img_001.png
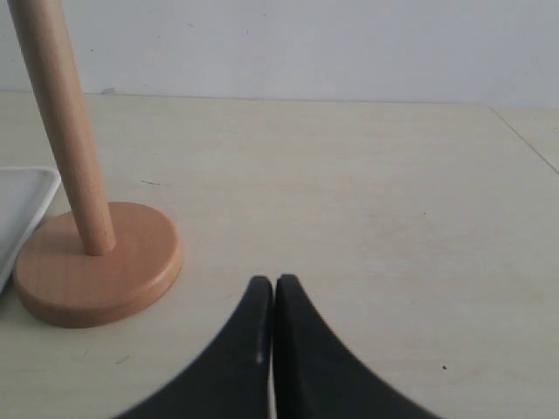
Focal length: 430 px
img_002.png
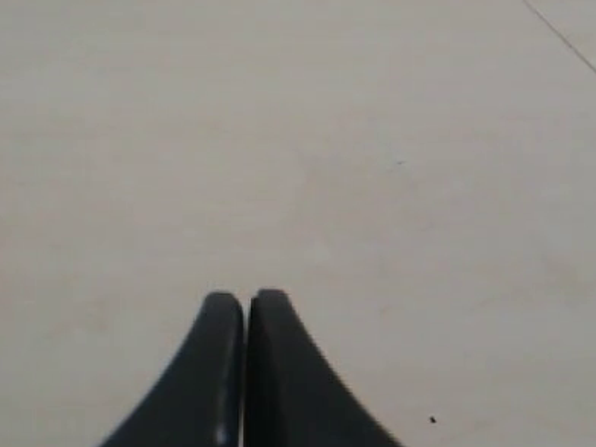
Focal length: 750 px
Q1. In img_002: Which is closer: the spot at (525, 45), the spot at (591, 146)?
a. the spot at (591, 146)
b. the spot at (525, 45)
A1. a. the spot at (591, 146)

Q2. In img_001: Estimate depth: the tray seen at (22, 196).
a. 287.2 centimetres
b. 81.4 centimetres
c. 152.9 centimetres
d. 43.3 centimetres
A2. d. 43.3 centimetres

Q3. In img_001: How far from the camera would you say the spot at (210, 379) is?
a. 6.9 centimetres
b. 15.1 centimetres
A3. a. 6.9 centimetres

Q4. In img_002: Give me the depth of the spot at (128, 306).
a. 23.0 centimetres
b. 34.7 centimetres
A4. b. 34.7 centimetres

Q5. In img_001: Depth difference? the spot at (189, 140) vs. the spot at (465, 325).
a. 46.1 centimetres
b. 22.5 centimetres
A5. b. 22.5 centimetres

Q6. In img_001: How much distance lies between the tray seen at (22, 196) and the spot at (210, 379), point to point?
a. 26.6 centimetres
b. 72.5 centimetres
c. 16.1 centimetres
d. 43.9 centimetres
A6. d. 43.9 centimetres

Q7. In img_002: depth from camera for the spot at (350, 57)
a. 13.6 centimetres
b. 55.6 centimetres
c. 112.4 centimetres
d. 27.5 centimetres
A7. b. 55.6 centimetres

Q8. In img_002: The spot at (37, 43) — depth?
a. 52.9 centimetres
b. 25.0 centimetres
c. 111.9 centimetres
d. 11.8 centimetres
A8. a. 52.9 centimetres

